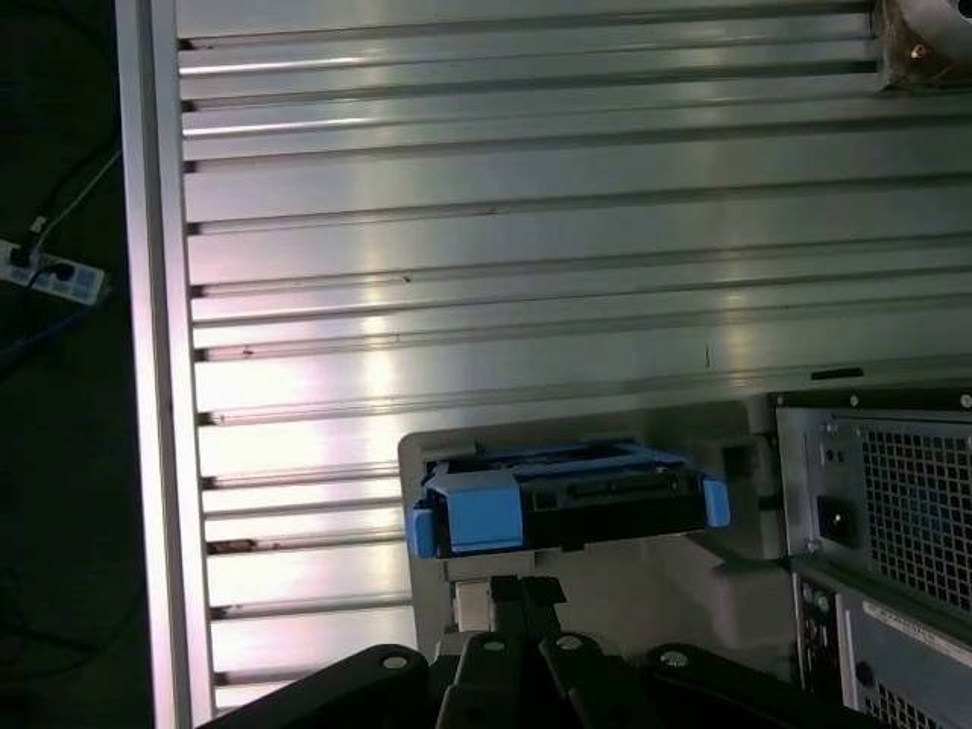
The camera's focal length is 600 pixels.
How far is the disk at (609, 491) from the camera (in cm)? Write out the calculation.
Real span ≈ 11.4 cm
Endpoints: (406, 514), (721, 479)
Apparent span = √((721 - 406)² + (514 - 479)²) = 317 px
Depth = focal length × real span / apparent span = 600 × 11.4 / 317 = 21.6 cm
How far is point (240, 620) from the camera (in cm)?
36.8
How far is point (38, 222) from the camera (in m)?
1.176
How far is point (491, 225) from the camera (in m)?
0.381
